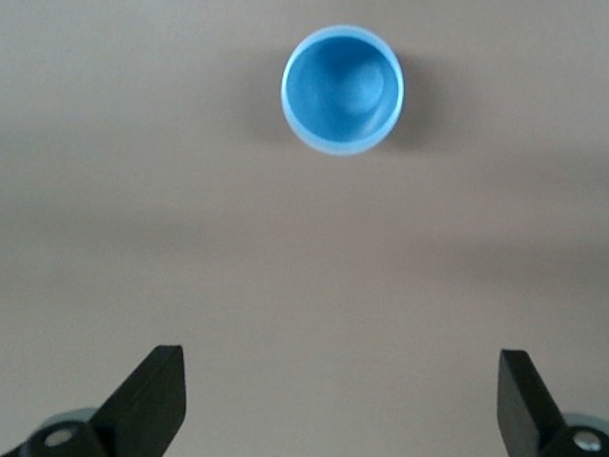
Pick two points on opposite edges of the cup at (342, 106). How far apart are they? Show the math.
Real size ≈ 8.4 cm
Opposite edges: (342, 25), (342, 155)
Size in the image = 155 - 25 = 130 px
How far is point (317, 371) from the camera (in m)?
0.51
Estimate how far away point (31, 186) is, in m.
0.48
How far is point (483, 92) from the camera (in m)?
0.45
